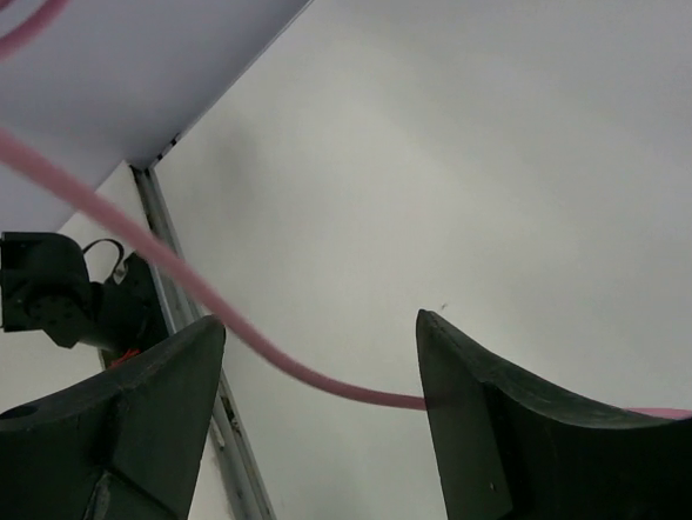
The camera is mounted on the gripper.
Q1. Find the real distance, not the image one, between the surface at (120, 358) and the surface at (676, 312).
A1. 47.8 cm

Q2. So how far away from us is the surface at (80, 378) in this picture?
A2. 52.6 cm

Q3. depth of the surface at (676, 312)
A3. 25.2 cm

